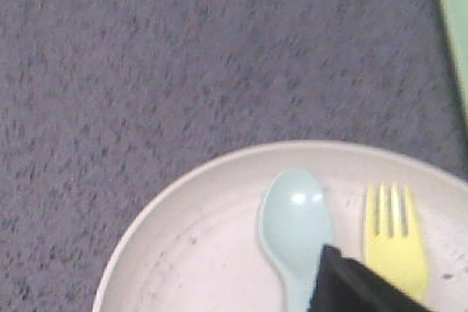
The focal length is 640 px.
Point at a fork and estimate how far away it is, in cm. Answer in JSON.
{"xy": [395, 256], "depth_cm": 28.8}
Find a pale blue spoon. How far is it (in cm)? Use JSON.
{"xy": [294, 219], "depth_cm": 29.3}
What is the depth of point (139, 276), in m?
0.271
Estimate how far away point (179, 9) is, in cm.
38.7
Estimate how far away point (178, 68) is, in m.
0.359
